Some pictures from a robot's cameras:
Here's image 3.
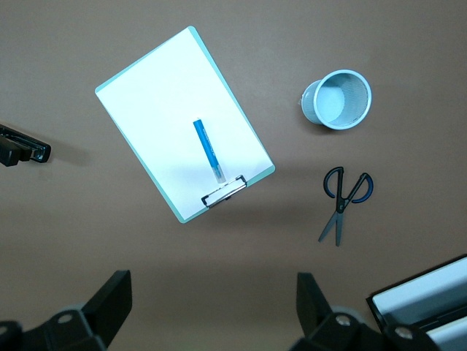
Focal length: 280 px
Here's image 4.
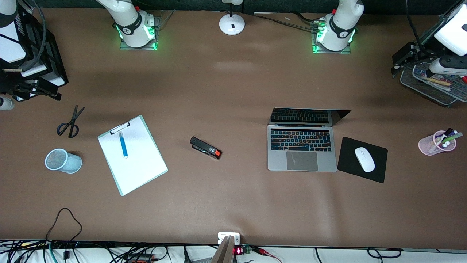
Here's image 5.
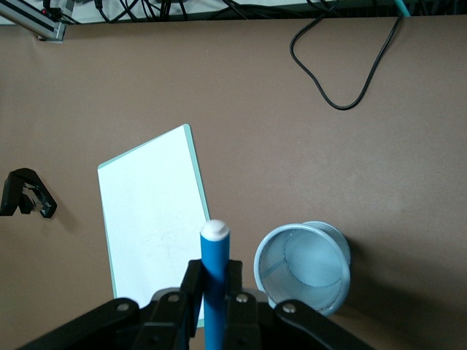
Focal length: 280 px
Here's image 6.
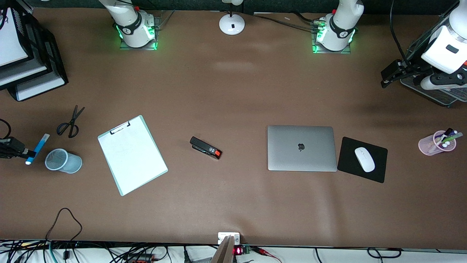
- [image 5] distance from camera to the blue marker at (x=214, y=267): 5.9 inches
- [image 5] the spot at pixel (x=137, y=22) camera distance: 21.8 inches
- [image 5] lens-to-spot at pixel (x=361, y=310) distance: 12.6 inches
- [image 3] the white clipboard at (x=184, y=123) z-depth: 21.2 inches
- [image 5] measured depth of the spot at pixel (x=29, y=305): 23.6 inches
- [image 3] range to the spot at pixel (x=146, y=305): 24.3 inches
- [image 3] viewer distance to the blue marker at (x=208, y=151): 21.1 inches
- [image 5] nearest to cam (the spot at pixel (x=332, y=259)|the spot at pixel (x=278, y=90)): the spot at pixel (x=332, y=259)
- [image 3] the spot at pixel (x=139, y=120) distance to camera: 21.2 inches
